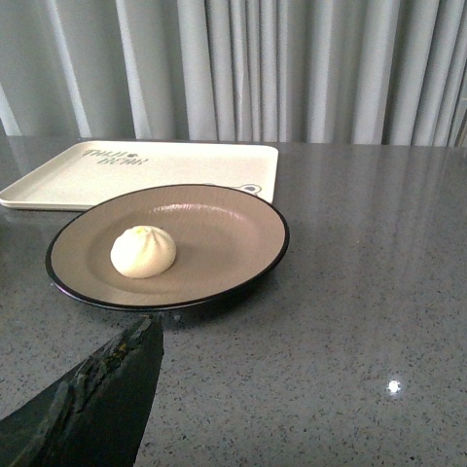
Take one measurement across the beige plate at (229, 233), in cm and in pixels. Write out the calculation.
Actual size ≈ 21.8 cm
Edges: (46, 265), (287, 230)
Size in the image = √((287 - 46)² + (265 - 230)²) = 244 px
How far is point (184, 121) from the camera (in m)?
0.811
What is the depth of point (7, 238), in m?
0.459
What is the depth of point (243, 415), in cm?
26.2
